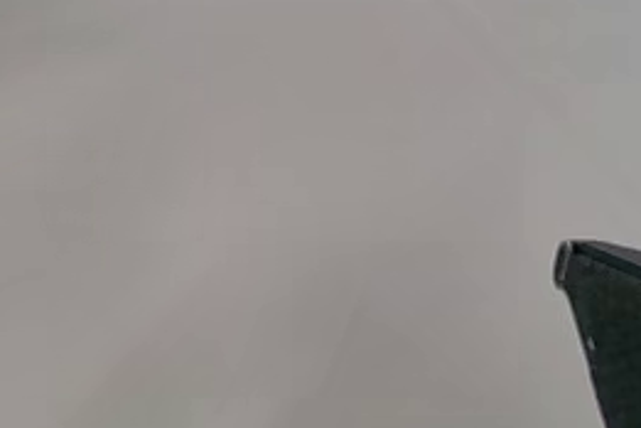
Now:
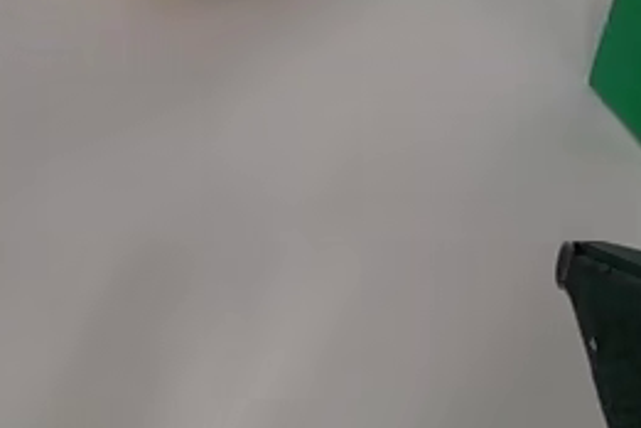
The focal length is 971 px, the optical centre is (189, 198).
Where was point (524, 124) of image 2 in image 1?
out of view
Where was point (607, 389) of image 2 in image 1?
on the gripper
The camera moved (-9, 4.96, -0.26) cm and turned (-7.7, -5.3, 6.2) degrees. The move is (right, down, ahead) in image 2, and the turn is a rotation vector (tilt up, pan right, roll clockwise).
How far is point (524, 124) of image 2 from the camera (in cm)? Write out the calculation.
Match in image 1: out of view, so can't triangulate
Depth ≈ 23.0 cm
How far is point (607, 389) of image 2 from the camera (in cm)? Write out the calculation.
Match in image 1: it moves with the camera, so can't triangulate
Depth ≈ 9.6 cm
